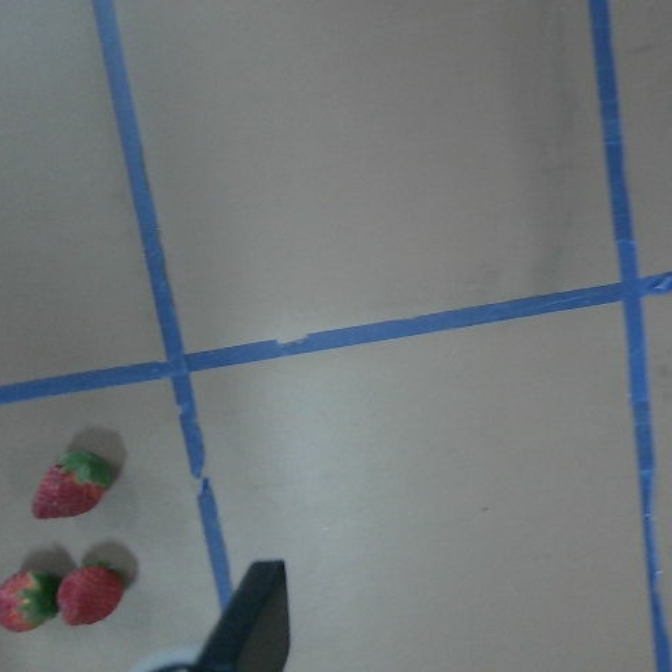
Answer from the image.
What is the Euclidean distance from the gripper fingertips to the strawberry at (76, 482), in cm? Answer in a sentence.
The gap from the gripper tips to the strawberry at (76, 482) is around 26 centimeters.

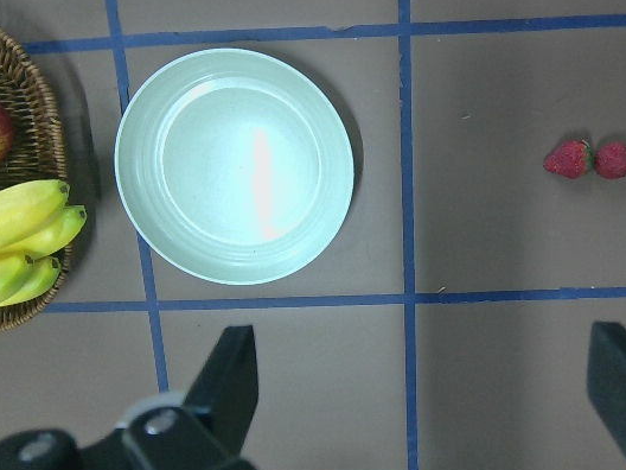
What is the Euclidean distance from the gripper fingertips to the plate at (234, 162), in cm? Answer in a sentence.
The gap from the gripper tips to the plate at (234, 162) is around 36 centimeters.

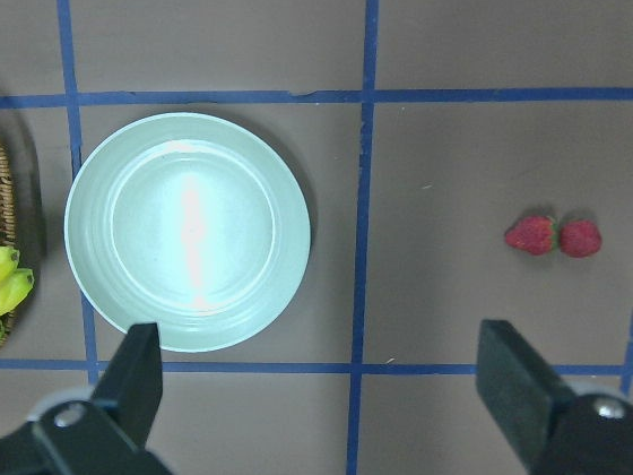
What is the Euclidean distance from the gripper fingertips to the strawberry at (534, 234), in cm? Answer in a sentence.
The gap from the gripper tips to the strawberry at (534, 234) is around 32 centimeters.

